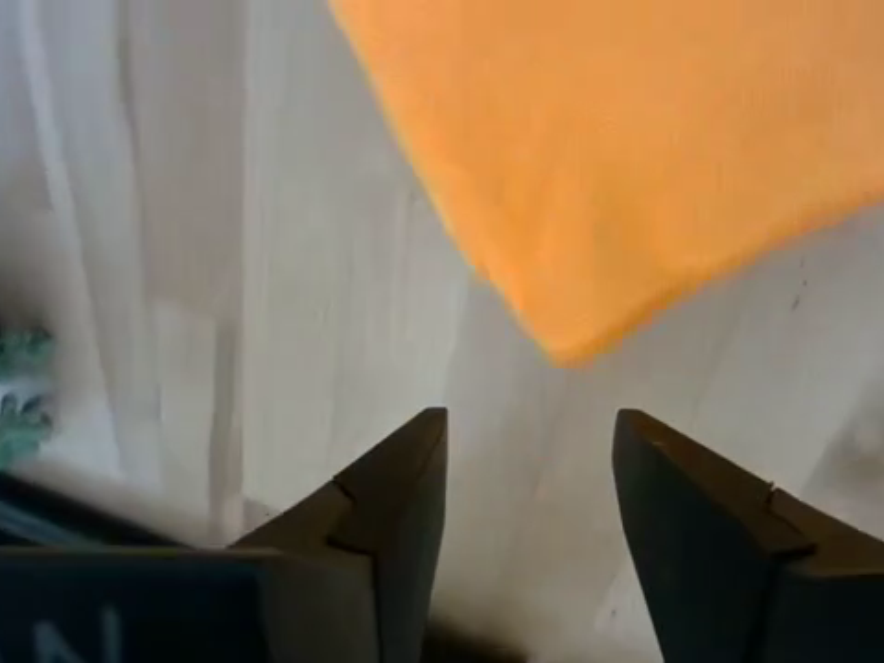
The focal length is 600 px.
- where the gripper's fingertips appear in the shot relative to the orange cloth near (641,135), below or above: below
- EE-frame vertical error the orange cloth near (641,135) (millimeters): up by 52
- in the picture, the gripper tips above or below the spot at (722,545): above
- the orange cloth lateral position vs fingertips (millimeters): right by 36
